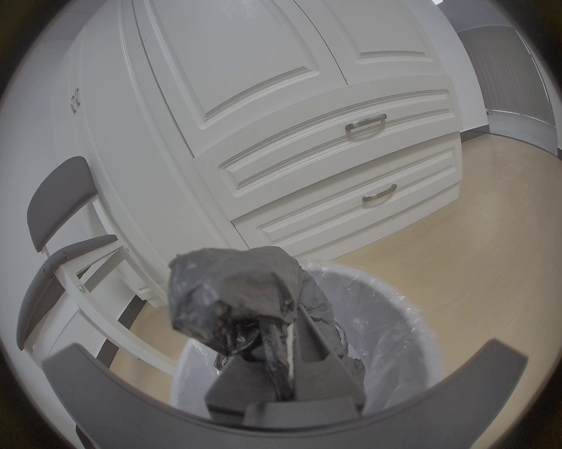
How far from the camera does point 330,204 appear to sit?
1.257 feet

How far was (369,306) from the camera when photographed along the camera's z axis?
0.372ft

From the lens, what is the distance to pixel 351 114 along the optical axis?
0.879 ft

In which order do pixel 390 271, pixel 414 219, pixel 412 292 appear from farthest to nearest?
pixel 414 219
pixel 390 271
pixel 412 292

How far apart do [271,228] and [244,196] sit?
0.11m

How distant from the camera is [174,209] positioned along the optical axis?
380mm

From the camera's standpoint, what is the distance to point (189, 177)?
1.122 feet

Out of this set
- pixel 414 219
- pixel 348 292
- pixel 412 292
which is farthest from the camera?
pixel 414 219

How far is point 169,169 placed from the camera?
32.9cm

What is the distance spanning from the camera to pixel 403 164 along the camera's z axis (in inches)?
12.74

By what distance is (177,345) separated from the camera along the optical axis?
388mm

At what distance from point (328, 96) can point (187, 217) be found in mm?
466

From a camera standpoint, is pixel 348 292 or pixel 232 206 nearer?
pixel 348 292

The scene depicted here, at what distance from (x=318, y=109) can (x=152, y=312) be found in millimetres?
1165

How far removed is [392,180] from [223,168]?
434 mm

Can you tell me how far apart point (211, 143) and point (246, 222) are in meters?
0.22

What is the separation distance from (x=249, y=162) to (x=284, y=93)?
0.17 metres

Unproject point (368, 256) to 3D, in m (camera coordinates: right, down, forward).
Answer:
(0.264, 0.096, 0.415)

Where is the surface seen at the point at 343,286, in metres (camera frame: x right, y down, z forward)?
(0.061, 0.061, 0.137)

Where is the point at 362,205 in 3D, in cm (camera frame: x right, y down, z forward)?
(22.1, -5.4, 38.2)

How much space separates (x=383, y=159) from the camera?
31.8 centimetres

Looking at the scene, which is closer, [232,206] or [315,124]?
[315,124]

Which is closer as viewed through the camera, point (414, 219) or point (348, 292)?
point (348, 292)
